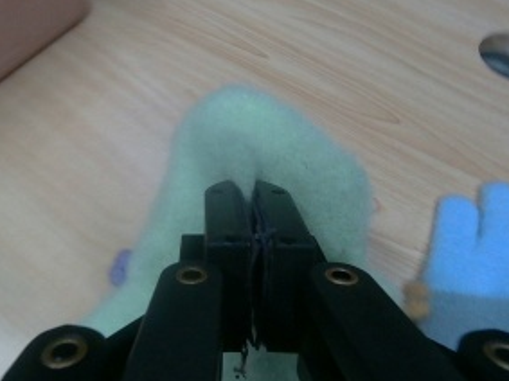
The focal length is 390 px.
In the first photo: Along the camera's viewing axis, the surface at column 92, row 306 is 186mm out.
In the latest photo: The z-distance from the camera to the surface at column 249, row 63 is 274mm.
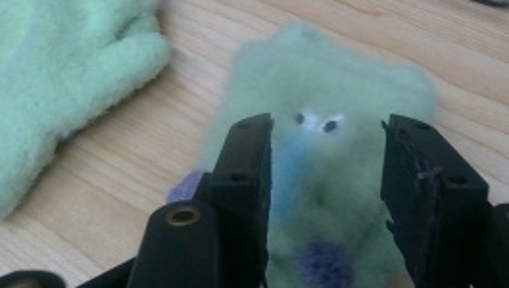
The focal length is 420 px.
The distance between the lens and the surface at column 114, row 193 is 153mm.
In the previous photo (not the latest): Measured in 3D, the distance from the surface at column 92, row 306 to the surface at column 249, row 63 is 187mm.
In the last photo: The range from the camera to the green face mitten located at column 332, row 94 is 114mm.
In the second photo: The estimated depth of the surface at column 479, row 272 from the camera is 68mm.
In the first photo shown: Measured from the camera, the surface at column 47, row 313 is 181mm away.
